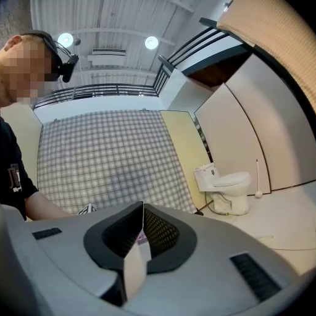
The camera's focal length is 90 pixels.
Q1. Give me the depth of the spot at pixel (69,147).
A: 32.6 inches
B: 58.6 inches
A1. A

Q2. Which is nearer in depth, the spot at pixel (209,150) or the spot at pixel (70,142)?
A: the spot at pixel (70,142)
B: the spot at pixel (209,150)
A2. A

Q3. Which is closest to the camera between the spot at pixel (112,152) and the spot at pixel (182,117)?
A: the spot at pixel (112,152)
B: the spot at pixel (182,117)
A3. A

Q4. What's the distance to the spot at pixel (130,149) from the camera position?
A: 437.2 inches
B: 44.5 inches
C: 204.1 inches
D: 95.3 inches
A4. B

